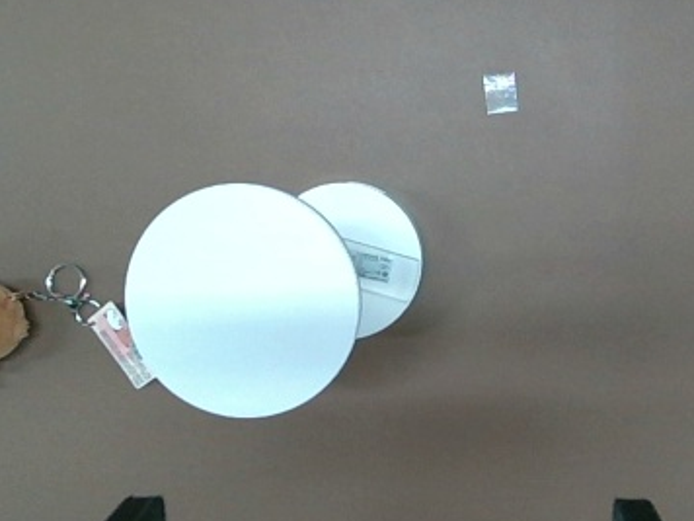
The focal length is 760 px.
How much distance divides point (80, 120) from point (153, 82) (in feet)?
0.209

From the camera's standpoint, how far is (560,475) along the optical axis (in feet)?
1.959

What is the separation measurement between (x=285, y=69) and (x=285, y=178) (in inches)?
3.31

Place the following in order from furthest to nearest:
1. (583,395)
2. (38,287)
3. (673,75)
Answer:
(38,287), (583,395), (673,75)

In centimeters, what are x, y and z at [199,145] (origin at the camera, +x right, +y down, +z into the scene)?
(-11.2, -9.0, 60.1)

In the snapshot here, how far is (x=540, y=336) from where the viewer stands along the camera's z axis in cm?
58.7

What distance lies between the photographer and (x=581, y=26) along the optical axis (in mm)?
556

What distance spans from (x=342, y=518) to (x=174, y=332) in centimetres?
30.4

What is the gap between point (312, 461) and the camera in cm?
62.0

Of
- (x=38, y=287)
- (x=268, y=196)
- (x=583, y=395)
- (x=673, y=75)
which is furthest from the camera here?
(x=38, y=287)

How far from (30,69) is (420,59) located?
30.2cm

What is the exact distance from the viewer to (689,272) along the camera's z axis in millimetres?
568

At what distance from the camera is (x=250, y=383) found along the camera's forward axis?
0.384 metres

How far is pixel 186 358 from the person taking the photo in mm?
387

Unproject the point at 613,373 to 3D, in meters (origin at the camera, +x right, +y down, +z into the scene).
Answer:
(0.212, 0.090, 0.584)

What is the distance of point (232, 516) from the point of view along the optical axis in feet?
2.076

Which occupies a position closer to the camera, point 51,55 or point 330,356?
point 330,356

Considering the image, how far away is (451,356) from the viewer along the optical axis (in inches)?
23.53

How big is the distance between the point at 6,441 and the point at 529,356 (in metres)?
0.425

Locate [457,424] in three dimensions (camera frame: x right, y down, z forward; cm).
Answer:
(8.9, 13.1, 60.3)

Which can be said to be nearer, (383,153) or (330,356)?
(330,356)

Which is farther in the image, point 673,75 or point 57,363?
point 57,363

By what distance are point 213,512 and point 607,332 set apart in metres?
0.348
